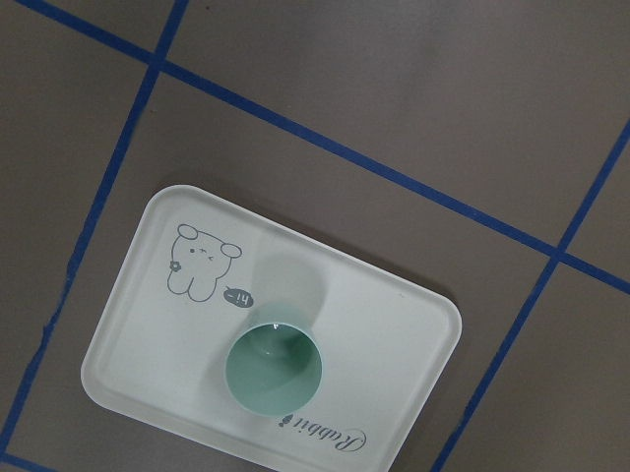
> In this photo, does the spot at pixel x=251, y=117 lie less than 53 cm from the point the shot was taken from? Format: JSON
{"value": true}
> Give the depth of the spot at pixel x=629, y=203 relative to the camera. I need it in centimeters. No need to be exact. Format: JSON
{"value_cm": 44}
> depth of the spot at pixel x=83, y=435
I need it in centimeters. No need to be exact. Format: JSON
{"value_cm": 44}
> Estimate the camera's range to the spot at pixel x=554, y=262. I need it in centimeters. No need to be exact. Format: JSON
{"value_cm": 44}
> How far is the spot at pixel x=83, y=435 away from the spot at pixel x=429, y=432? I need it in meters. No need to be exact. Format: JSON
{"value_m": 0.34}
